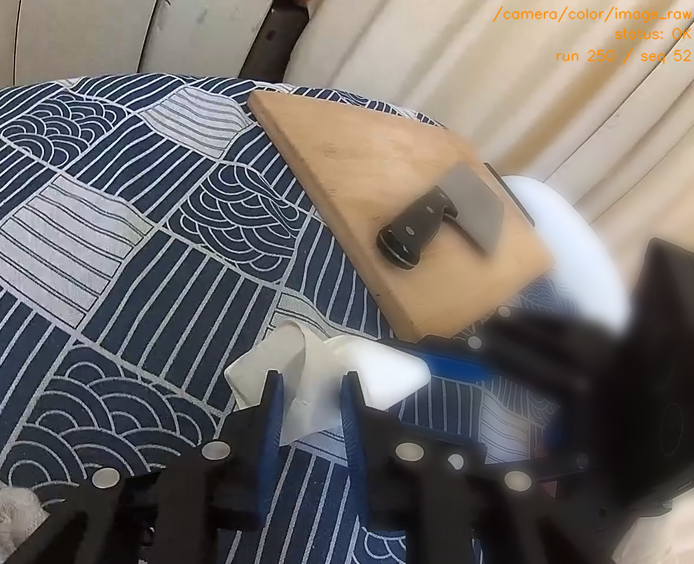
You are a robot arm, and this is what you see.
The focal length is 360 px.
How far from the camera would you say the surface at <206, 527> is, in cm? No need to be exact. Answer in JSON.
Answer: {"answer_cm": 5}
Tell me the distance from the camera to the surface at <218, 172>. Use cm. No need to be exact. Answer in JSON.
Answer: {"answer_cm": 22}
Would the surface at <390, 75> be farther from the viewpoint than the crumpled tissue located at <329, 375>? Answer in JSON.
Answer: {"answer": true}
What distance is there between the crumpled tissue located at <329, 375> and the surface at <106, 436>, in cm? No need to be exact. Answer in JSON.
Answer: {"answer_cm": 9}
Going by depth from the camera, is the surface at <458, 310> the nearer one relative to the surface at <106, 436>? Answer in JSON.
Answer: {"answer": false}
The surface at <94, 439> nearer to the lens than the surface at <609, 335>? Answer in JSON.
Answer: {"answer": true}
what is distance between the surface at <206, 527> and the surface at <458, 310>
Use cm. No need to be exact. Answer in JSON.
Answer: {"answer_cm": 22}
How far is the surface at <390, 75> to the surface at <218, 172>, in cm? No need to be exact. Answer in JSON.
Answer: {"answer_cm": 87}
